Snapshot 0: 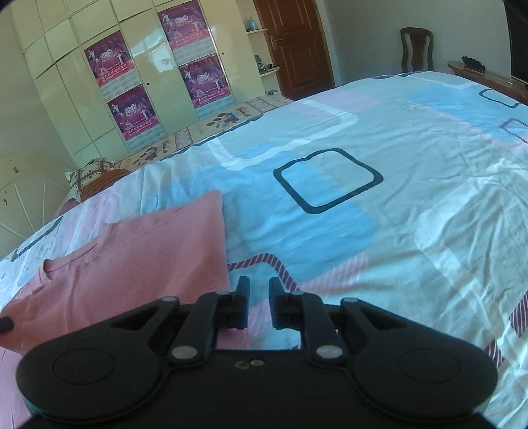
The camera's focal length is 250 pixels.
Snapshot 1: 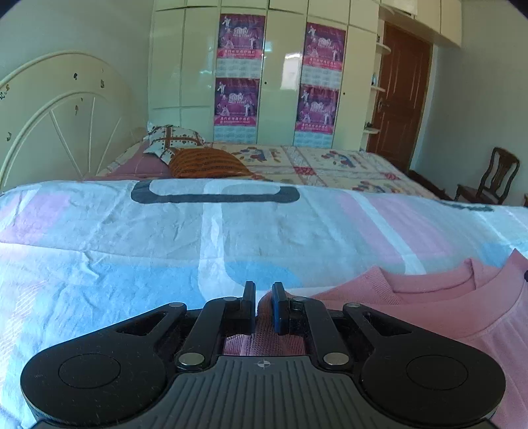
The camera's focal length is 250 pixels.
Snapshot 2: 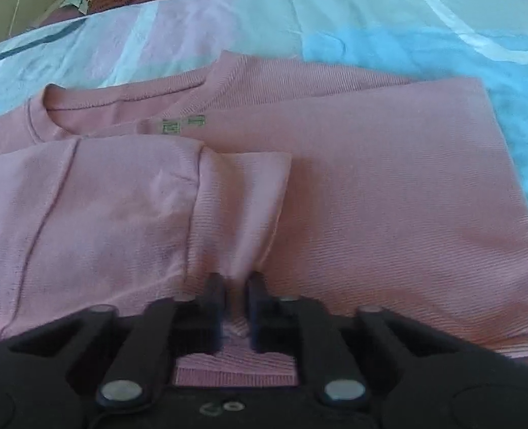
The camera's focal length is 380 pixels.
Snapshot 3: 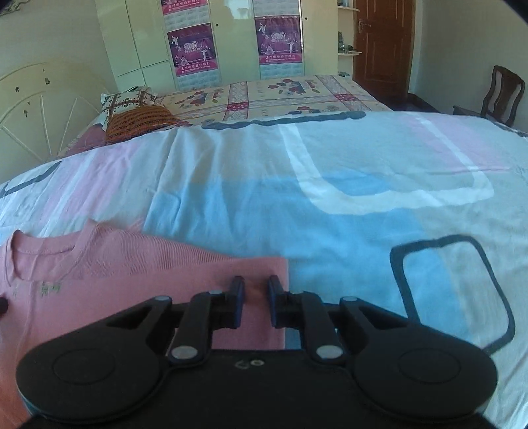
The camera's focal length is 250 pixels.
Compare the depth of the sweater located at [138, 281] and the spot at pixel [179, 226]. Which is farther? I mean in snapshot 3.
Looks like the spot at pixel [179, 226].
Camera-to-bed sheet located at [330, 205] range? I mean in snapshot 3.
20.8 centimetres, roughly.
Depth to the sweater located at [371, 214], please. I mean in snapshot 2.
Somewhere near 18.3 centimetres.
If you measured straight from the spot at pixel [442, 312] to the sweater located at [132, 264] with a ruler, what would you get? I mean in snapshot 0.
It's about 31.3 centimetres.
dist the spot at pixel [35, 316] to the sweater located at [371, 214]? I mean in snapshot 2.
About 18.3 centimetres apart.
